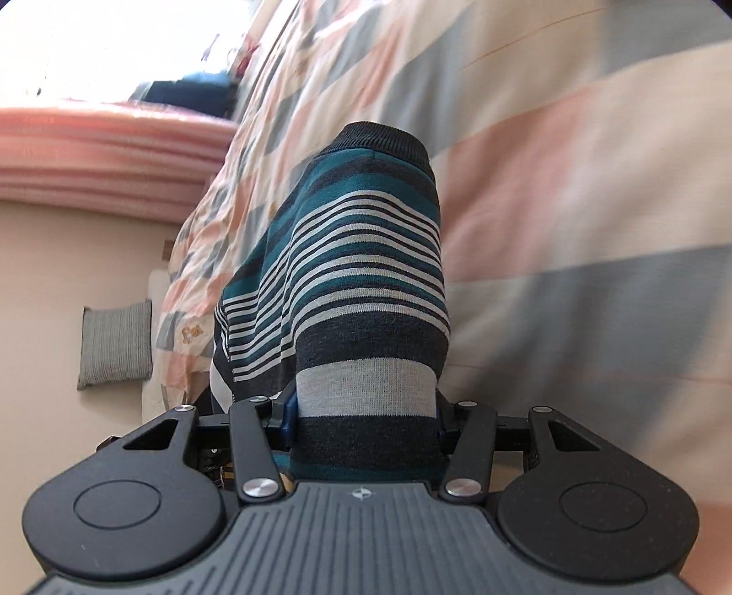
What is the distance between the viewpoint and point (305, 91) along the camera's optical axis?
1.791 ft

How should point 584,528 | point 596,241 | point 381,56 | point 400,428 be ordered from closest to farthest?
point 584,528
point 400,428
point 596,241
point 381,56

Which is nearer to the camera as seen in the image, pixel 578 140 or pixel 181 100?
pixel 578 140

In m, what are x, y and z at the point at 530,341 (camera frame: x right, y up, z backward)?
(0.093, -0.017, -0.175)

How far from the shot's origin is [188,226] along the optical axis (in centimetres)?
122.2

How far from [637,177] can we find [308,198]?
0.163 metres

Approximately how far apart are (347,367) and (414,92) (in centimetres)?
29.0

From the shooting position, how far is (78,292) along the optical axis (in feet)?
4.478

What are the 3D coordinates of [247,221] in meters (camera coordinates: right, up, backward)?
(-0.271, 0.209, -0.742)

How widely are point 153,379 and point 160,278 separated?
576 millimetres

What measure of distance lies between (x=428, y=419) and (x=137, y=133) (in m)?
1.905

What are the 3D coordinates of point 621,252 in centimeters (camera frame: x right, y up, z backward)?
(12.6, 2.9, -13.1)

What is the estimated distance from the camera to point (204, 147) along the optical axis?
148.1cm

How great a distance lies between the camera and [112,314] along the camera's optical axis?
1.304m

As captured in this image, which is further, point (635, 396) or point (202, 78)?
point (202, 78)

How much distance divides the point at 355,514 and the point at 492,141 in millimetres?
240

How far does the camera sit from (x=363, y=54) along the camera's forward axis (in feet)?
1.289

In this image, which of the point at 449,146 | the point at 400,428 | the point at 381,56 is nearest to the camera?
the point at 400,428

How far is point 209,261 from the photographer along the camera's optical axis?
95.5cm

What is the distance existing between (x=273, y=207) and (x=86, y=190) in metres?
1.759

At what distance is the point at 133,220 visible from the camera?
5.689ft

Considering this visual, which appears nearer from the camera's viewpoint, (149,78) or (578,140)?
(578,140)

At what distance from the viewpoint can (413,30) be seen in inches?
10.35
